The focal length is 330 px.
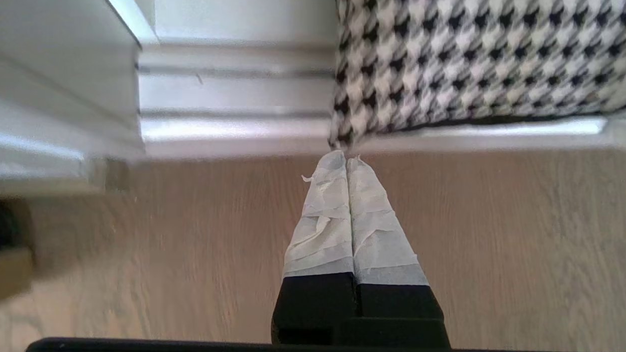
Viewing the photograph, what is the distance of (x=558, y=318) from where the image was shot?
44.8cm

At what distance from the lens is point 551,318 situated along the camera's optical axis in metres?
0.446

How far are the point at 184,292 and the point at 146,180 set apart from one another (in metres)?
0.130

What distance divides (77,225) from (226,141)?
0.605 feet

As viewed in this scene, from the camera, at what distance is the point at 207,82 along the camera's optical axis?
0.305m

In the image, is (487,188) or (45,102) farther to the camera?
(487,188)

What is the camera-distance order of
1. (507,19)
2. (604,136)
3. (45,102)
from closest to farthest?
(45,102) < (507,19) < (604,136)

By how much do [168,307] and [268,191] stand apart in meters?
0.167

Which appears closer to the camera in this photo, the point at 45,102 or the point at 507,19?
the point at 45,102

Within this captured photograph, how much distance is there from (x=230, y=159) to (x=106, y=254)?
6.46 inches

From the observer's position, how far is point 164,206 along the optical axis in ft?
1.172

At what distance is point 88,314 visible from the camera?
0.334 meters

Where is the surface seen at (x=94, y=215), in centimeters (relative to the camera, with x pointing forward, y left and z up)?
(34.2, 23.1, -4.2)

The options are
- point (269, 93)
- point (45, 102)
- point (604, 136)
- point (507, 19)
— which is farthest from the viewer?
point (604, 136)

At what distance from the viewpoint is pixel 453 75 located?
24.3 cm

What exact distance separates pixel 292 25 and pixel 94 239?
30.1cm

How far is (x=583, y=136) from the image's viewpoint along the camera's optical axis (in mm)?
412

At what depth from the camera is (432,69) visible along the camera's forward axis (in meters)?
0.237

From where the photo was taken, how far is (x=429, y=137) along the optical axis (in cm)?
37.3

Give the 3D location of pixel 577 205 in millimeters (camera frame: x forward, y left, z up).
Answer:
(466, -380, -43)

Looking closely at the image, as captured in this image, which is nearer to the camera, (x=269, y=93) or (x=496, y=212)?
(x=269, y=93)

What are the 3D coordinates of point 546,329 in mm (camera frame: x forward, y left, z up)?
(443, -320, -211)

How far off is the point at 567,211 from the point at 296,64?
17.09 inches
